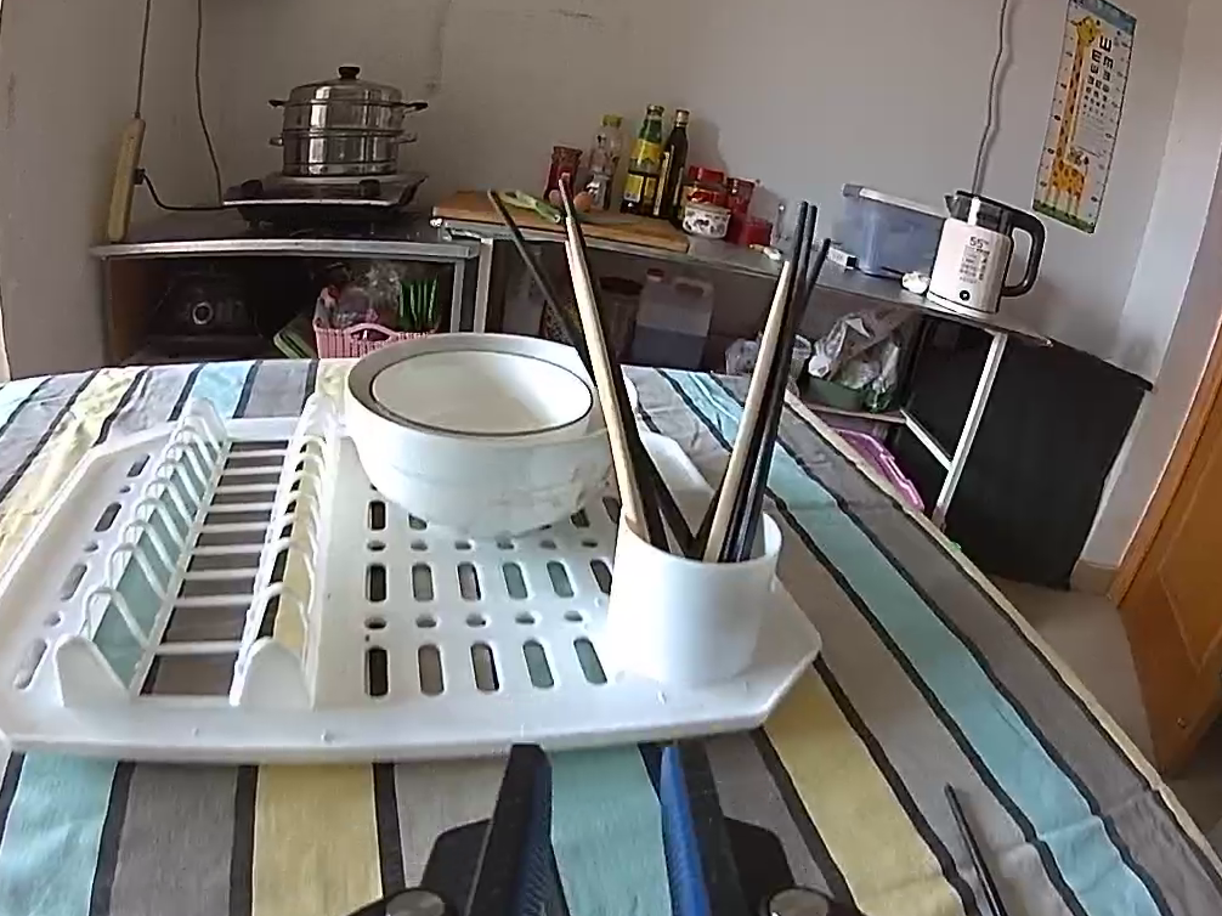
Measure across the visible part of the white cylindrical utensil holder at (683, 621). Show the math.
True size ~ 6.5 cm
Opposite edges: (612, 588), (768, 605)
Size in the image = sqrt((768 - 612)**2 + (605 - 588)**2) = 157 px
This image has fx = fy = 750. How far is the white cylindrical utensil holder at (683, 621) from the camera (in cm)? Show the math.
Depth = focal length * true size / size in the image = 750 * 6.5 / 157 = 31.1 cm
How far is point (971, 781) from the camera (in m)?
0.300
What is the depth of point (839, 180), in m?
1.509
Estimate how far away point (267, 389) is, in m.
0.526
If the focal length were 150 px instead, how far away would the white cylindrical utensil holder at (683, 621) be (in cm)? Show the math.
Depth = focal length * true size / size in the image = 150 * 6.5 / 157 = 6.2 cm
